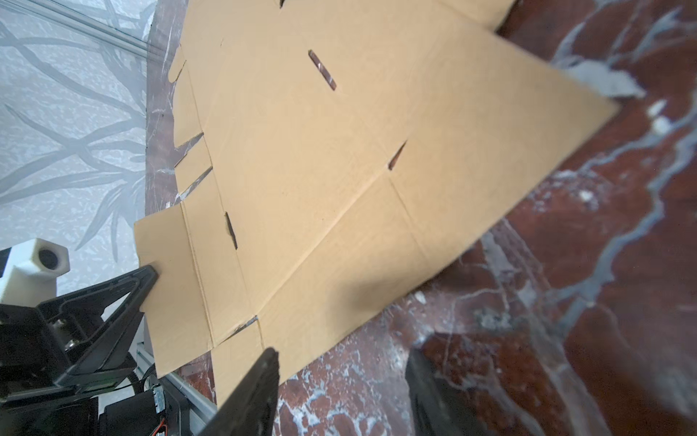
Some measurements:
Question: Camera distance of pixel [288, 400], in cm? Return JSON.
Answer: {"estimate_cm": 15.6}

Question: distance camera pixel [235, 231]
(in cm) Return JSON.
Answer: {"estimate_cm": 21.0}

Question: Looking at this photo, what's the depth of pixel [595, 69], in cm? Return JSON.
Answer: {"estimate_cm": 6.6}

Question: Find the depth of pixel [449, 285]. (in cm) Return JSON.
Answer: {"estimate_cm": 9.0}

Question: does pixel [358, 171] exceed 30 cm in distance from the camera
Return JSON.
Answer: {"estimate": false}

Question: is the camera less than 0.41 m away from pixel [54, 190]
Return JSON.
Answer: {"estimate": false}

